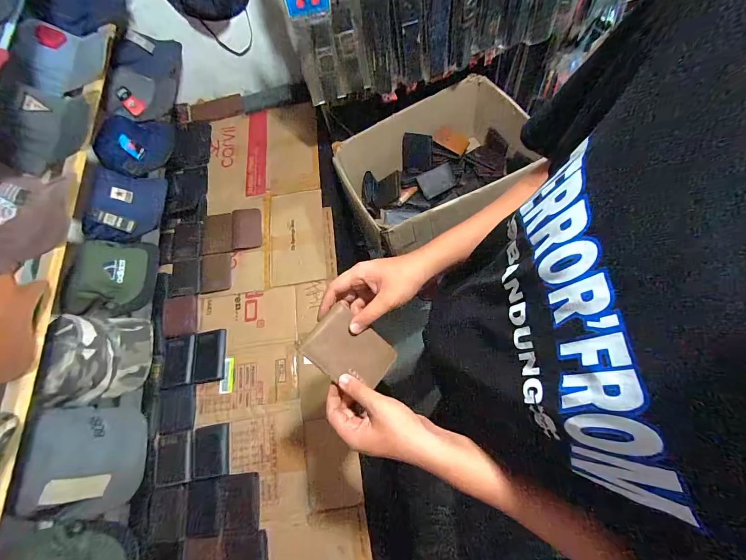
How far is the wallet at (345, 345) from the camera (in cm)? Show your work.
Endpoints: (316, 323), (379, 383)
True size ~ 11.4 cm
Size in the image = sqrt((379 - 316)**2 + (383 - 323)**2) = 87 px
Focal length ~ 340 px
Depth = focal length * true size / size in the image = 340 * 11.4 / 87 = 44.6 cm
